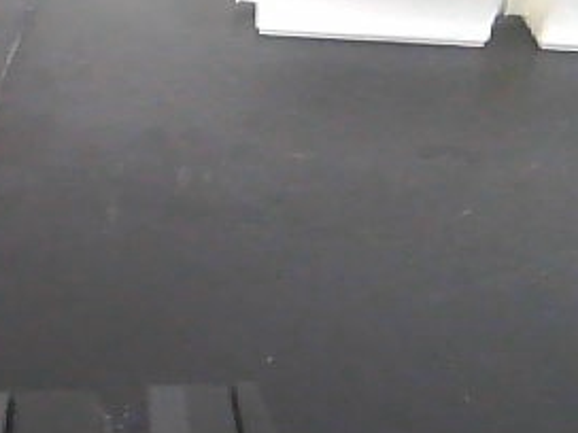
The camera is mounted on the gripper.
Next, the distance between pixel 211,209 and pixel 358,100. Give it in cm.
Looks like 13.2 cm.

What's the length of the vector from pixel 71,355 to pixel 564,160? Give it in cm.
Estimated: 26.1 cm.

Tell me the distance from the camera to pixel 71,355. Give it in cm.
Estimated at 34.8 cm.

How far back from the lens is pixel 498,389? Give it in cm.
Pixel 498,389 sits about 36.4 cm away.

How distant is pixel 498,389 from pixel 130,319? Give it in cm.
It's about 12.4 cm.

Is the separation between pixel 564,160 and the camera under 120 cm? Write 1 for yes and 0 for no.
1

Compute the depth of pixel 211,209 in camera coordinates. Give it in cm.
Close to 43.5 cm.

